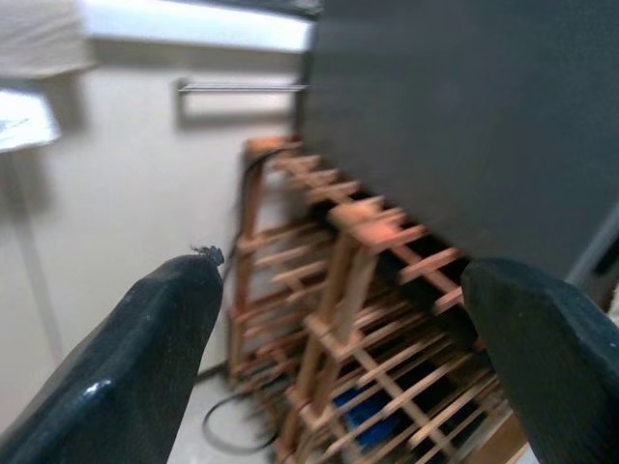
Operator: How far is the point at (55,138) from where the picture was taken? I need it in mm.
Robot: 436 mm
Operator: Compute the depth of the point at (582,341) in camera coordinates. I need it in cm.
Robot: 6.2 cm
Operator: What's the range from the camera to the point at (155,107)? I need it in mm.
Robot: 486 mm
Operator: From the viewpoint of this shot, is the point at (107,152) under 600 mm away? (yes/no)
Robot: yes
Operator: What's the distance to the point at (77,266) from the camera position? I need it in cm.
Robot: 54.1 cm
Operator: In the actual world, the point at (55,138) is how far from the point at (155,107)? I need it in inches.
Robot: 4.5 in
